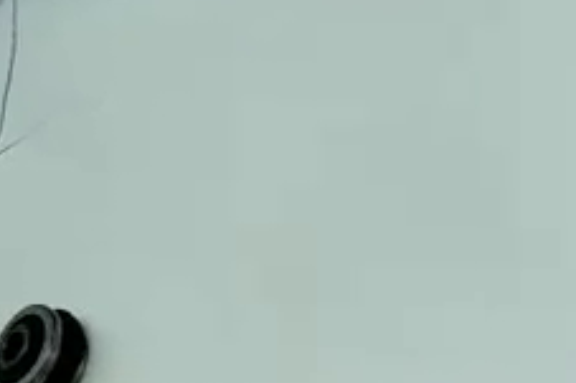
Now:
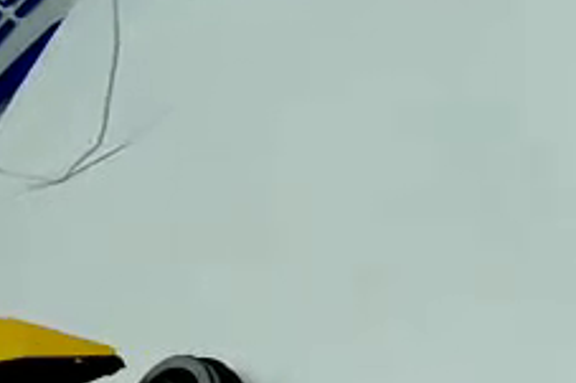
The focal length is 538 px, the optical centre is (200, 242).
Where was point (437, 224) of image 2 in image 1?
[241, 198]
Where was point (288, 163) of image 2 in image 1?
[139, 154]
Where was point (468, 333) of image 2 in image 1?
[250, 282]
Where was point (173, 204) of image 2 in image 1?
[50, 190]
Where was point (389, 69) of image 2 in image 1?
[231, 74]
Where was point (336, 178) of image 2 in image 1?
[173, 165]
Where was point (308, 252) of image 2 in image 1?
[143, 225]
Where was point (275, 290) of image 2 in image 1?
[115, 256]
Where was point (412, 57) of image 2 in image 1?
[251, 63]
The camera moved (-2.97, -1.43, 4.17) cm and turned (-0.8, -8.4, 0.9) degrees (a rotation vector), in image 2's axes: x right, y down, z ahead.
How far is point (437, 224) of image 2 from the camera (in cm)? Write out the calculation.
Same point in image 1: (241, 198)
Lens distortion: too large to triangulate
Depth ≈ 15.7 cm
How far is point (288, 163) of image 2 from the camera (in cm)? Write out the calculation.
Same point in image 1: (139, 154)
Lens distortion: small
With the camera's turn undone = (139, 154) rotated by (0.8, 8.4, -0.9) degrees = (217, 147)
Parallax in x = 217 − 288 = -71 px
Pixels from centre = 217 − 200 = 17 px
Depth = (focal length × move right − pixels from centre × move ahead) / parallax = (538 × (-2.97) − 17 × 4.17) / (-71) = (-1597.86 − 70.89) / (-71) = -1668.75 / (-71) = 23.5 cm
